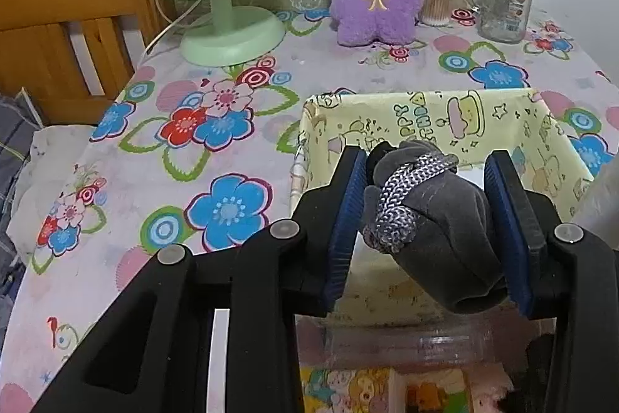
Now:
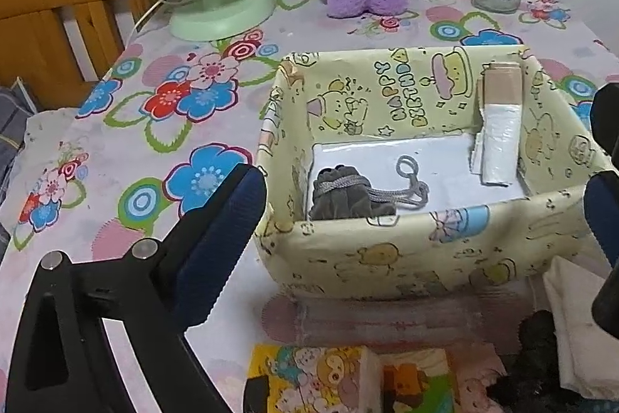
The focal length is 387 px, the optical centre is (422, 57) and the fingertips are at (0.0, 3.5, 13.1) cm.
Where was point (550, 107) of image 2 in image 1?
[557, 150]
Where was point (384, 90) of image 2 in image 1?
[401, 130]
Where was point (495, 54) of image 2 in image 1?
[506, 97]
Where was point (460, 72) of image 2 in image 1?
[473, 114]
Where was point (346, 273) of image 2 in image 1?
[375, 304]
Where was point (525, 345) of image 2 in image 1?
[531, 364]
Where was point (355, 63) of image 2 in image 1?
[376, 106]
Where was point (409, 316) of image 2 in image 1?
[428, 340]
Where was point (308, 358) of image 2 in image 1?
[340, 379]
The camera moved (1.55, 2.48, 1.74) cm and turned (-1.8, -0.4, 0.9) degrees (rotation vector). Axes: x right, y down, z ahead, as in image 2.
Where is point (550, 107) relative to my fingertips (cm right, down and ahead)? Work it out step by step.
Match in image 1: (557, 150)
Lens distortion: too large to triangulate
Estimated depth: about 25.4 cm
Right of the camera: about 8.7 cm
Down from the camera: about 3.4 cm
From the fingertips = (right, down, depth) - fingertips = (8.7, 3.4, 25.4) - (0.0, 3.5, 13.1) = (8.7, -0.1, 12.3) cm
Between the fingers? no
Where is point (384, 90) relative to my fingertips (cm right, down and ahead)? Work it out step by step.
Match in image 1: (401, 130)
Lens distortion: small
Without the rotation = (401, 130) rotated by (1.8, 0.4, -0.9) degrees = (405, 118)
Shift in y = 118 - 90 = 28 px
Pixels from centre = 118 - 57 = 61 px
Depth = (focal length * move down - pixels from centre * move ahead) / shift = (387 * 2.48 - 61 * 1.74) / 28 = (959.76 - 106.14) / 28 = 853.62 / 28 = 30.5 cm
Right of the camera = (x - centre x) * depth / focal length = (384 - 422) * 30.5 / 387 = -3.0 cm
Down from the camera = (y - centre y) * depth / focal length = (90 - 57) * 30.5 / 387 = 2.6 cm
From the fingertips = (right, down, depth) - fingertips = (-3.0, 2.6, 30.5) - (0.0, 3.5, 13.1) = (-3.0, -0.9, 17.4) cm
Between the fingers? no
